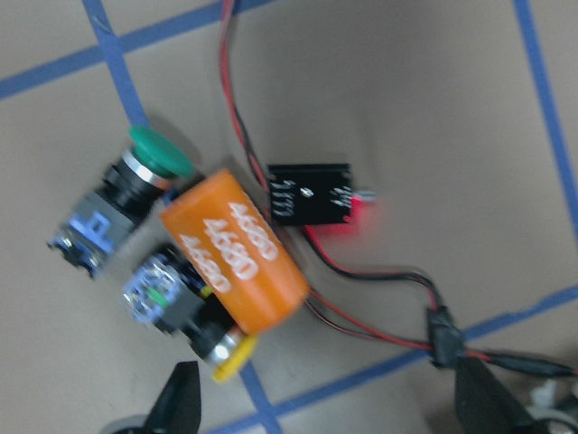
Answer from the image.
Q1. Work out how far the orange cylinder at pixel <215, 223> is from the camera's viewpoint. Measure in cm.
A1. around 22 centimetres

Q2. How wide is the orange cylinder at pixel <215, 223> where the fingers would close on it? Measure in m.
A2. around 0.04 metres

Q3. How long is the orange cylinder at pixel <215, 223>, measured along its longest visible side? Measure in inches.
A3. around 3 inches

